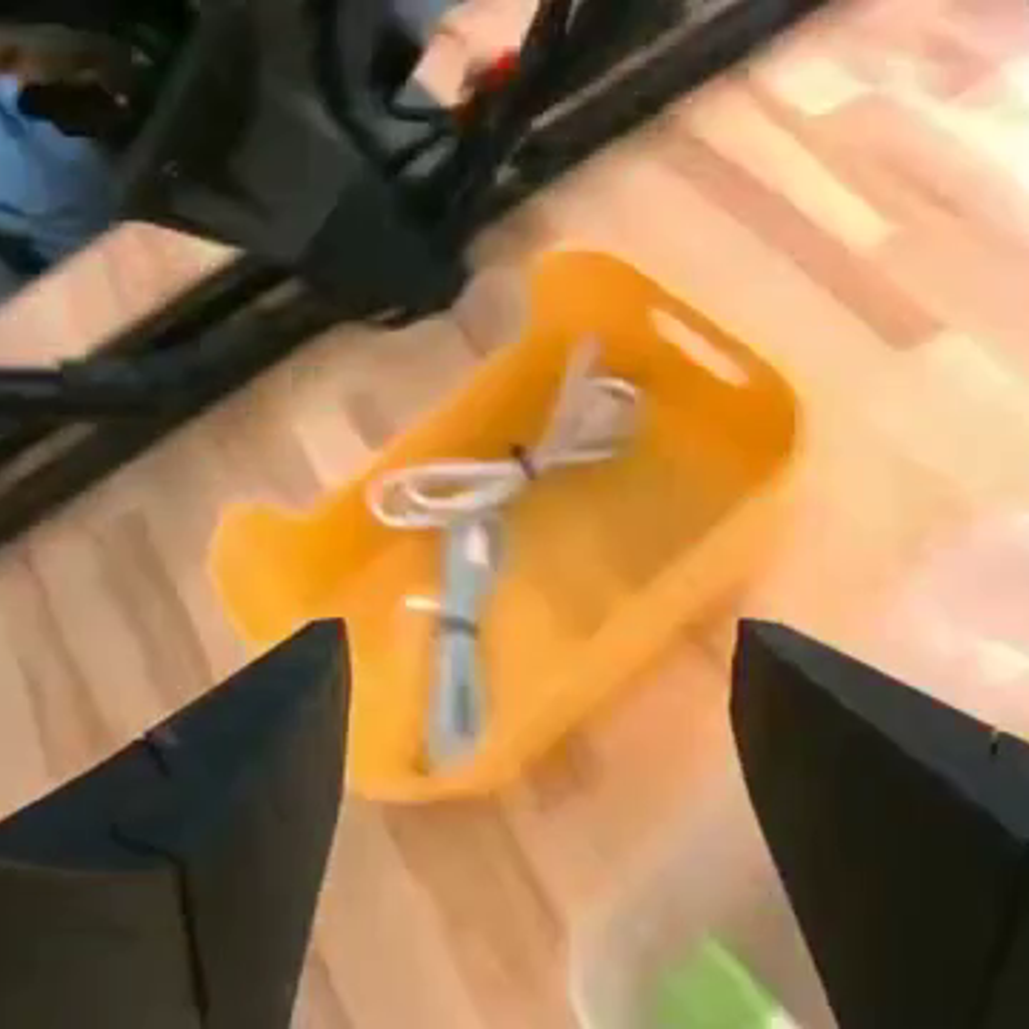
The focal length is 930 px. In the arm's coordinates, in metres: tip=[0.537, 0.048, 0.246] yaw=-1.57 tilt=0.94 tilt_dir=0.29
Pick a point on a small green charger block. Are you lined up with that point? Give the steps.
Small green charger block: pixel (718, 984)
Going straight down, the gripper lands at: (774, 922)
Error right in the picture ≈ -0.016 m
Error up in the picture ≈ -0.020 m
Picture right, in the arm's axes = (cos(yaw), sin(yaw)) = (cos(-1.57), sin(-1.57)) = (0.001, -1.000)
Picture up, in the arm's axes = (-sin(yaw), cos(yaw)) = (1.000, 0.001)
Move = error right · picture right + error up · picture up = -0.016 · (0.001, -1.000) + (-0.020) · (1.000, 0.001) = (-0.020, 0.016) m
Target = tip + move = (0.537, 0.048) + (-0.020, 0.016) = (0.517, 0.064) m
Length of the move = √((-0.020)² + 0.016²) = 0.026 m
Lined up (within 0.02 m)? 0.026 ≥ 0.02, so no
